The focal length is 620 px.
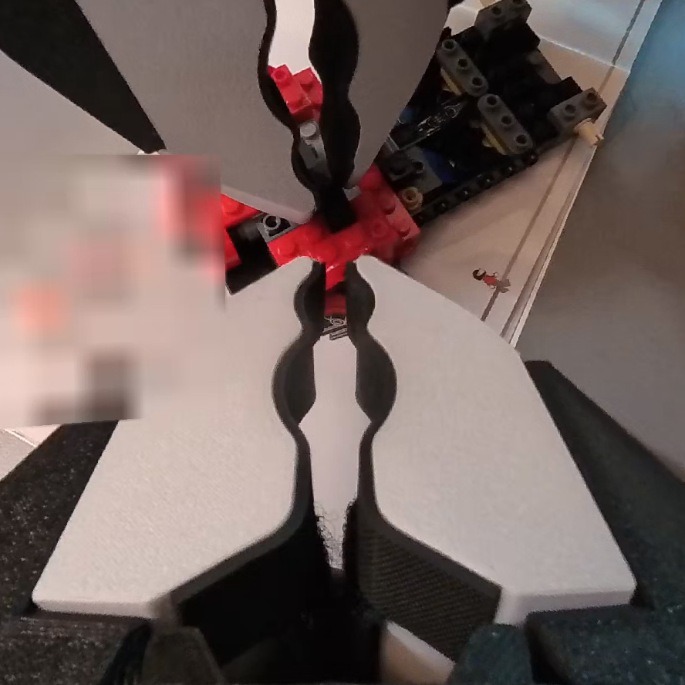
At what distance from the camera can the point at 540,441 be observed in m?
0.08

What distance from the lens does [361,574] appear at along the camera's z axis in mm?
82

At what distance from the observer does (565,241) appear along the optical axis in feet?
0.62

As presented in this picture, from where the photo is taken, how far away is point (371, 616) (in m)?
0.15

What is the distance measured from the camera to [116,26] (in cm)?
9.0

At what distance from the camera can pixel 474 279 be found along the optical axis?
18.4 centimetres
